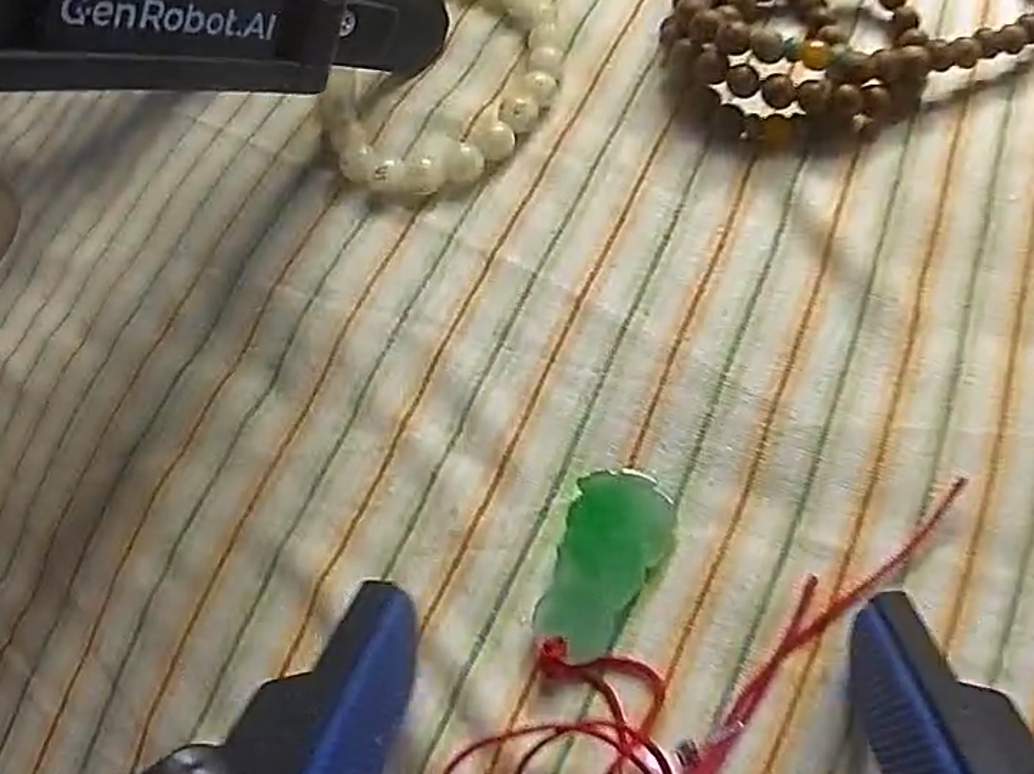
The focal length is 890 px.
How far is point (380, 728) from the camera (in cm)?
9.9
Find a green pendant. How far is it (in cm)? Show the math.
Pixel: (610, 548)
Opposite edges: (584, 664), (630, 470)
Size in pixels = √((630 - 584)² + (664 - 470)²) = 199 px
True size ≈ 3.1 cm
Distance from the camera = focal length × true size / size in pixels = 890 × 3.1 / 199 = 13.9 cm
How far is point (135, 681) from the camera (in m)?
0.127
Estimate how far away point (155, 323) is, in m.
0.157
